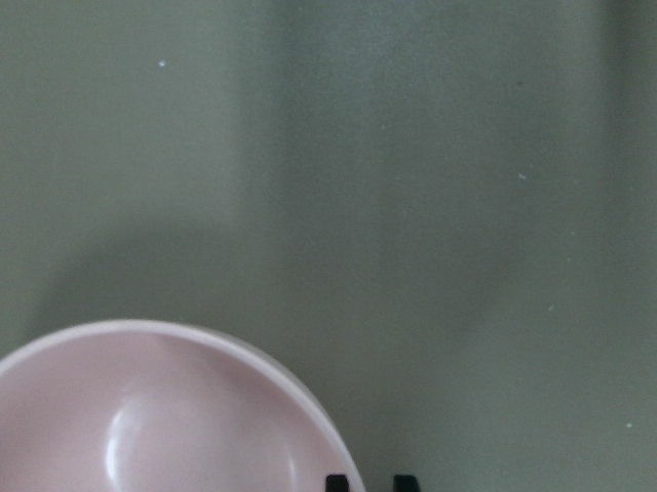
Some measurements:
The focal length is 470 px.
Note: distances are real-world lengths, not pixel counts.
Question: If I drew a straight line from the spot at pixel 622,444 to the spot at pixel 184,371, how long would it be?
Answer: 16.7 centimetres

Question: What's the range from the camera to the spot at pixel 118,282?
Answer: 18.8 centimetres

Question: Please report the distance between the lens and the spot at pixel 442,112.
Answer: 17.8 centimetres

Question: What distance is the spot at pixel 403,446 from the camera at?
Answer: 18.4 centimetres

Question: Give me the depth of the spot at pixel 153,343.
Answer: 16.6 centimetres

